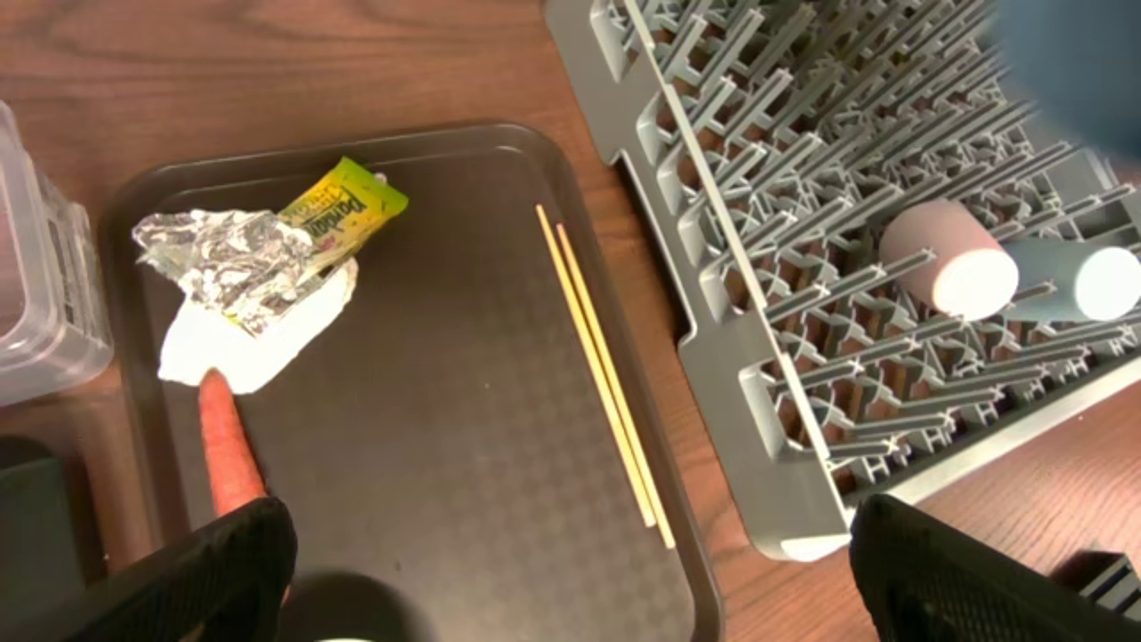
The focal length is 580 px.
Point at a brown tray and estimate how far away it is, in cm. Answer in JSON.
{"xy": [430, 430], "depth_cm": 36.9}
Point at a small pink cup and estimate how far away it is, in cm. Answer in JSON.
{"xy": [965, 284], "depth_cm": 40.7}
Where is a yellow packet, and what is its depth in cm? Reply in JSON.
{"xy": [350, 204], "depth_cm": 37.1}
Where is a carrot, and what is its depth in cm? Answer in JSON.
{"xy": [232, 466], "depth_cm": 31.2}
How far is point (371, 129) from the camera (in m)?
0.417
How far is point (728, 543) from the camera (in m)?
0.407
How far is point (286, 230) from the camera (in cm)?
34.3
